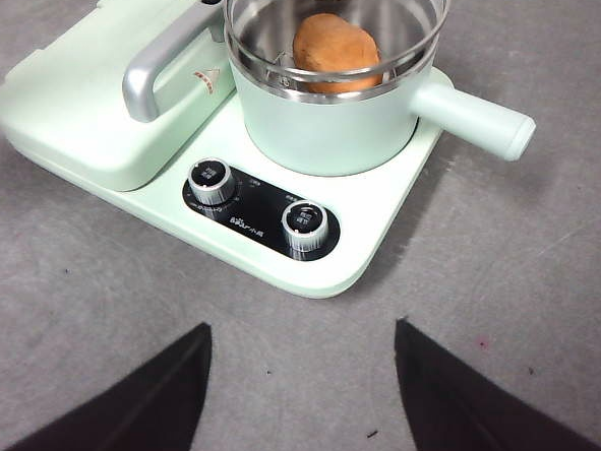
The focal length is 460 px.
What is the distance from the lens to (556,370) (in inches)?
13.22

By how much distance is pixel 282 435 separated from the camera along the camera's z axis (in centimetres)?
32.2

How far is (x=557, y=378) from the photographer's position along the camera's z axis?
13.09 inches

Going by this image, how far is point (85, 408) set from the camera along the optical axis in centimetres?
8.1

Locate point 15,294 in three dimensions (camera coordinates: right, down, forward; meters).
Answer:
(-0.242, 0.058, 0.392)

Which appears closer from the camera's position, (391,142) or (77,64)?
(391,142)

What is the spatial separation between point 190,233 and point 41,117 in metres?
0.160

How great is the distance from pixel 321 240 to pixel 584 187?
0.856 ft

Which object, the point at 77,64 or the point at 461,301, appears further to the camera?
the point at 77,64

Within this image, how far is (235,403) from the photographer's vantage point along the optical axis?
335 mm

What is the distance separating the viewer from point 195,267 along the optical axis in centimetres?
39.6

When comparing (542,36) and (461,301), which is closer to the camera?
(461,301)

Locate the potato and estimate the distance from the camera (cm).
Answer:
(335, 47), 33.0 cm

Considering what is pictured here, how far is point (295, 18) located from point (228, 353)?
276 mm

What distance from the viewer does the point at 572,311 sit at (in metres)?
0.359

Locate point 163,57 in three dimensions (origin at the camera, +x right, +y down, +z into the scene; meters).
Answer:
(-0.105, -0.129, 0.353)

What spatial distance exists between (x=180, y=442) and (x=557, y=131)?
18.65 inches

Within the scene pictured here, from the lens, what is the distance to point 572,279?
37.2 cm
